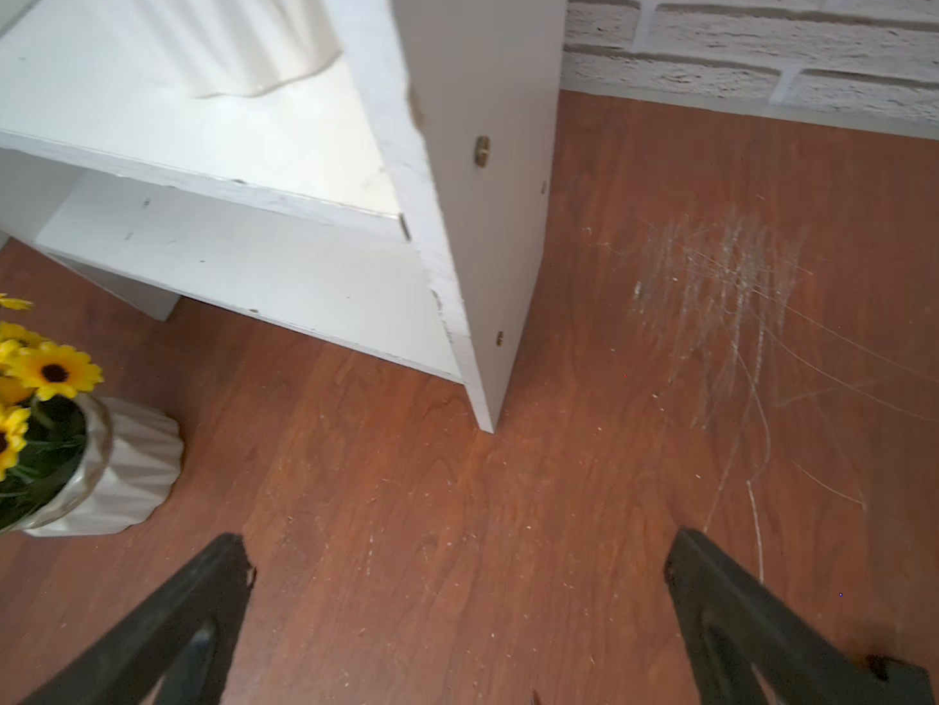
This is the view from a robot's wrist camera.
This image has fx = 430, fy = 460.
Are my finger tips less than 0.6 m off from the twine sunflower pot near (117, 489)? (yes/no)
yes
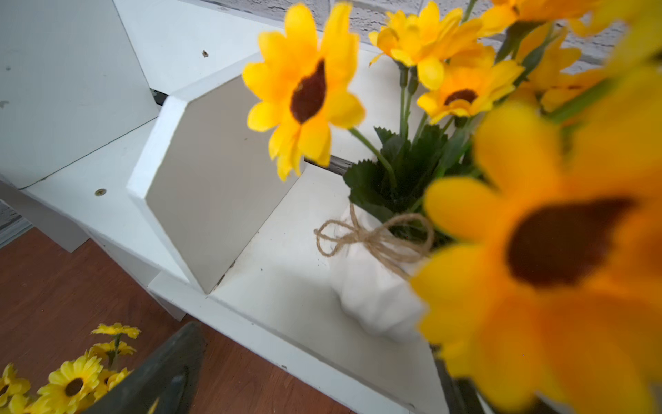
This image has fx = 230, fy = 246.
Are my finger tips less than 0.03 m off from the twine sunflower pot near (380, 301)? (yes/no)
no
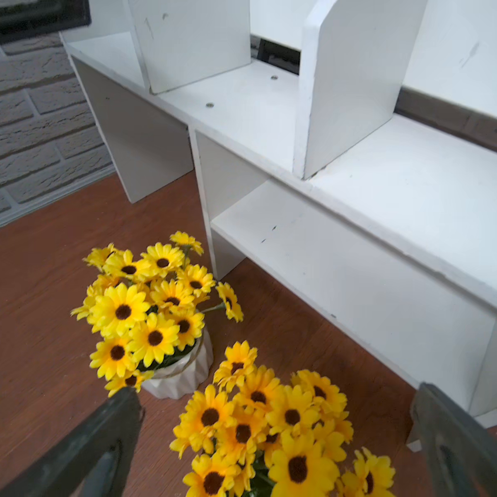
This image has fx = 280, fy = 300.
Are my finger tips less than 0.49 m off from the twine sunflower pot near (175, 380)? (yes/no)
yes
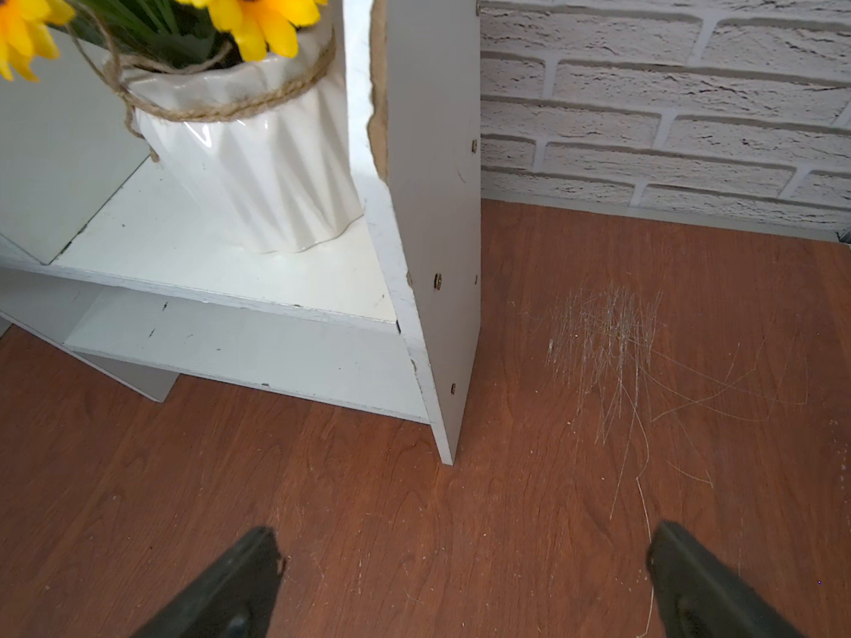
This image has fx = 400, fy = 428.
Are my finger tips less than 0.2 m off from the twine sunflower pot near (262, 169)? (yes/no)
yes
